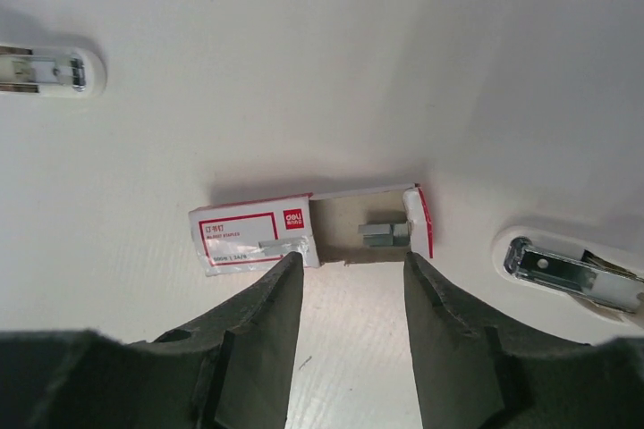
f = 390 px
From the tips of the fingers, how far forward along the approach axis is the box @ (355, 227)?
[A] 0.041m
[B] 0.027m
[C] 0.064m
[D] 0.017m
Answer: A
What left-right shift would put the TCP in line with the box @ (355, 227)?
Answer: Right: 0.001m.
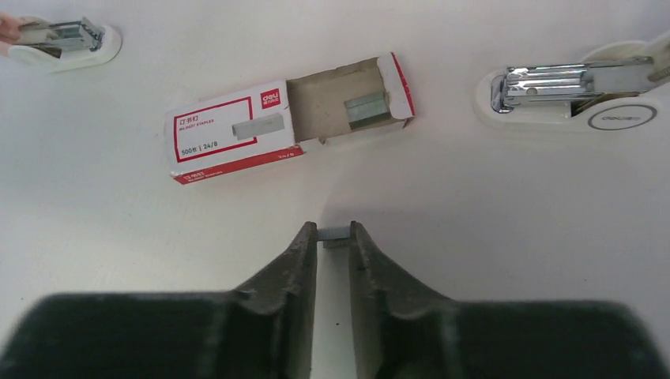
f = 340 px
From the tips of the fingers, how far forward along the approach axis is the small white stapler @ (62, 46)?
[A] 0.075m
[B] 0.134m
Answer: B
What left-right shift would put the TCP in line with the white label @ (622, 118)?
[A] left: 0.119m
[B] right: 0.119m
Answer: B
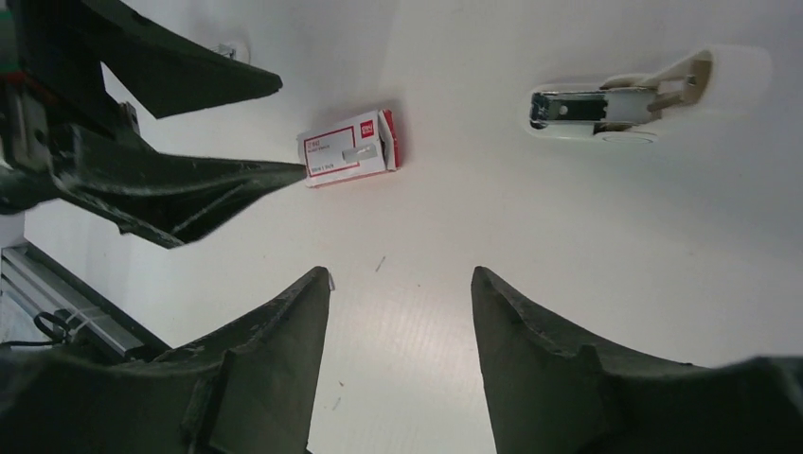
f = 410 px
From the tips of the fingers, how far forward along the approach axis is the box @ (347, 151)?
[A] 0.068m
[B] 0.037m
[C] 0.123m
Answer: C
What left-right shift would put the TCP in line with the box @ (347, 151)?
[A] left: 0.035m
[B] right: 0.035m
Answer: A
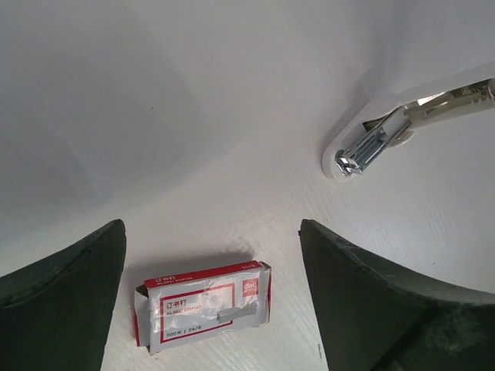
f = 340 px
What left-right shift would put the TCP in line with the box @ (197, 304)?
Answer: Left: 0.009m.
